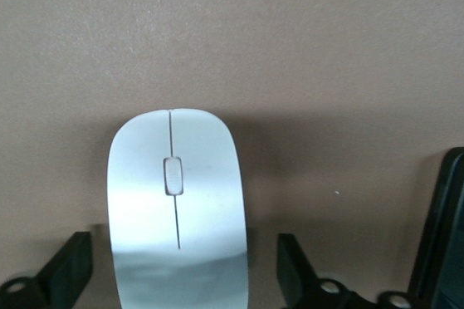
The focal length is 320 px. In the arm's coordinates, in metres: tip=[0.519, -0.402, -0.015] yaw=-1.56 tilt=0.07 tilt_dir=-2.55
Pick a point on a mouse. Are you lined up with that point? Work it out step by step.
Mouse: pixel (178, 228)
Going straight down, the gripper lands at: (184, 241)
Error right in the image ≈ -0.002 m
Error up in the image ≈ 0.019 m
Image right, in the arm's axes = (cos(yaw), sin(yaw)) = (cos(-1.56), sin(-1.56)) = (0.011, -1.000)
Image up, in the arm's axes = (-sin(yaw), cos(yaw)) = (1.000, 0.011)
Move = error right * image right + error up * image up = -0.002 * (0.011, -1.000) + 0.019 * (1.000, 0.011) = (0.019, 0.002) m
Goal = tip + move = (0.519, -0.402) + (0.019, 0.002) = (0.538, -0.400) m
Length of the move = sqrt(0.019^2 + 0.002^2) = 0.019 m
Lined up (within 0.02 m)? 0.019 < 0.02, so yes
